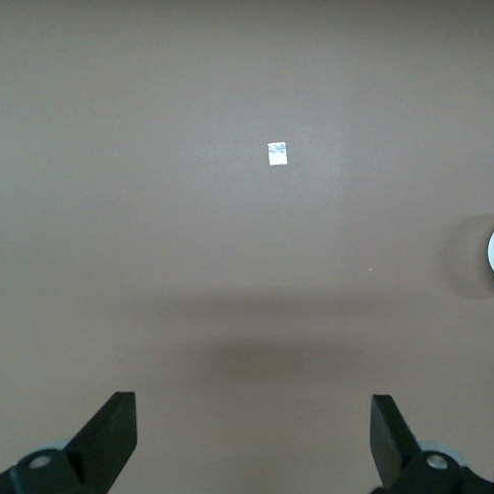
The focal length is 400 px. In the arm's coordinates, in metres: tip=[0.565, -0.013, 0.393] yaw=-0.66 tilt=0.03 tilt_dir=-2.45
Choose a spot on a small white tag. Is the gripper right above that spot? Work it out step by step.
Small white tag: pixel (278, 156)
Where the gripper would land: (275, 262)
Offset right in the image: about 0.007 m
Offset up in the image: about 0.146 m
Image right, in the arm's axes = (cos(yaw), sin(yaw)) = (cos(-0.66), sin(-0.66)) = (0.790, -0.613)
Image up, in the arm's axes = (-sin(yaw), cos(yaw)) = (0.613, 0.790)
Move = offset right * image right + offset up * image up = 0.007 * (0.790, -0.613) + 0.146 * (0.613, 0.790) = (0.095, 0.111) m
Goal = tip + move = (0.565, -0.013) + (0.095, 0.111) = (0.660, 0.098) m
Distance to move = sqrt(0.095^2 + 0.111^2) = 0.146 m
Lined up (within 0.02 m)? 0.146 >= 0.02, so no
